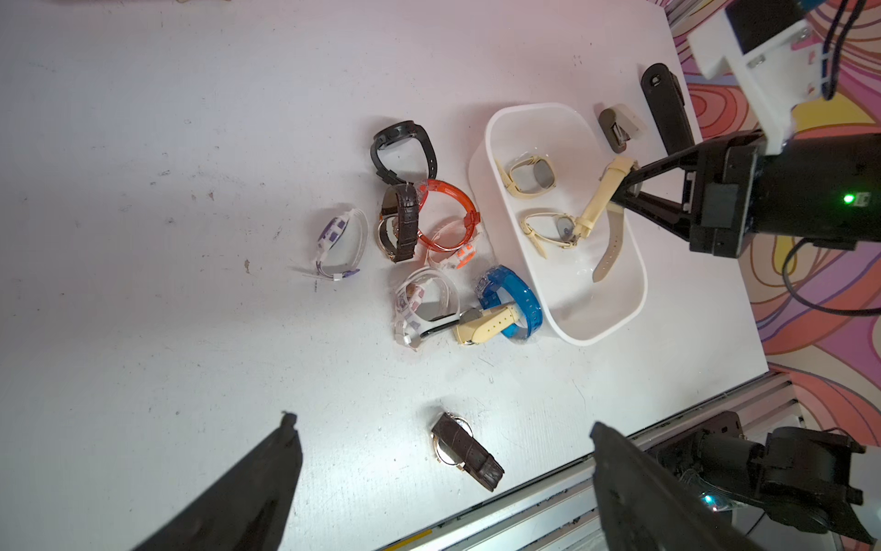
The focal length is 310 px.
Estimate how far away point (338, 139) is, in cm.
31.2
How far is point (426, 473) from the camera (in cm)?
28.4
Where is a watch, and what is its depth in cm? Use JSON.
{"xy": [399, 201], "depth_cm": 25.7}
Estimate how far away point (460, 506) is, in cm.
29.0
